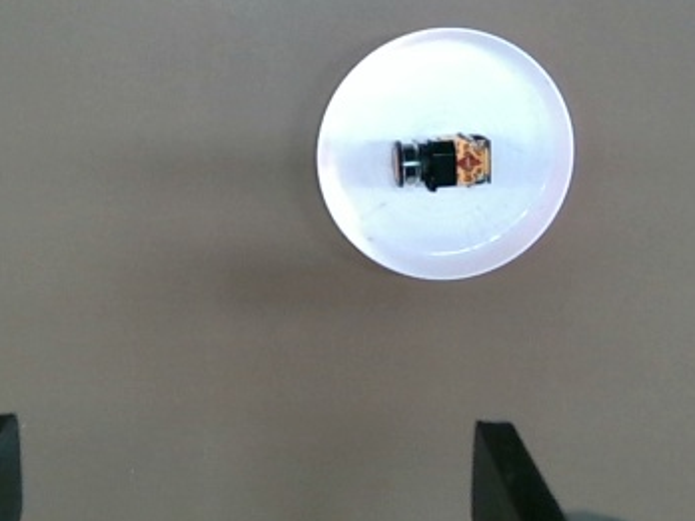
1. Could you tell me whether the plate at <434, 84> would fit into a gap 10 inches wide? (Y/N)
Y
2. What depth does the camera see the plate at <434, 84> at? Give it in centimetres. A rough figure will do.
Close to 56 centimetres.
